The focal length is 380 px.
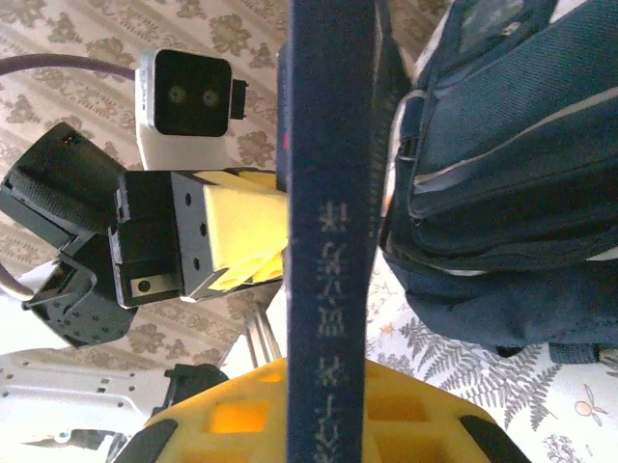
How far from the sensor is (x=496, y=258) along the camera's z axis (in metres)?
0.240

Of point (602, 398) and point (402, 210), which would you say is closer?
point (602, 398)

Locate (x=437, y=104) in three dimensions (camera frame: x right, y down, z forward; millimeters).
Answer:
(133, -133, 394)

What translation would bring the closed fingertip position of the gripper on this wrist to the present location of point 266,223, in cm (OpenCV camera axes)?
(-1.9, -3.9, 5.2)

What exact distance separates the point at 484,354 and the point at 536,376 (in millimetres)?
43

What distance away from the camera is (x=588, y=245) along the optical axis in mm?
201

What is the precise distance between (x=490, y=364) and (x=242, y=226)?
23.2cm

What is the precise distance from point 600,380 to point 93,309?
32.8cm

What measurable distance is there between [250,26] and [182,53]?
52.5cm

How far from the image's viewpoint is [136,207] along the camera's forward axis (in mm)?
176

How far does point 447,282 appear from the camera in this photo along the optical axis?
267 millimetres

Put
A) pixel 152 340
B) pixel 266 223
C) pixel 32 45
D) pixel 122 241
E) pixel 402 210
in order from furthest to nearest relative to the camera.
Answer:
pixel 152 340
pixel 32 45
pixel 402 210
pixel 122 241
pixel 266 223

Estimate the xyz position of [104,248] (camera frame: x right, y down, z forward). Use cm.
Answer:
(-14.9, 1.2, 26.9)

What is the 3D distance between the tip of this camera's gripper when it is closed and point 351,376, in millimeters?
46

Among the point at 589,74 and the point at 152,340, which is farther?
the point at 152,340

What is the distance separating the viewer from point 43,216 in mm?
235

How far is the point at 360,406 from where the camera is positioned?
0.050 metres

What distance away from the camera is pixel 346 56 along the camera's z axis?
0.045 meters

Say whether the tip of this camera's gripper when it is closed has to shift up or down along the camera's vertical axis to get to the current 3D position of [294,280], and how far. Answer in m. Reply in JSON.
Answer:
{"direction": "up", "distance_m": 0.029}

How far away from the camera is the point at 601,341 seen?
0.203m

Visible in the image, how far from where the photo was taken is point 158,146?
0.650 ft

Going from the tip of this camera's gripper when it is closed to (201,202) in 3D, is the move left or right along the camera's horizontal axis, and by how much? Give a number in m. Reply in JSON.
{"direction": "left", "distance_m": 0.045}

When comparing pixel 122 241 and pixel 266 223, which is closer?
pixel 266 223

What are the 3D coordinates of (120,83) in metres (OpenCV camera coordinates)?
(-0.309, -0.239, 0.603)

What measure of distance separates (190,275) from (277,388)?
0.346 ft

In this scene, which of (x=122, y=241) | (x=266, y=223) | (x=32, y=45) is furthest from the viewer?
(x=32, y=45)

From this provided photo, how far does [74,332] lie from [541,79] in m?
0.397
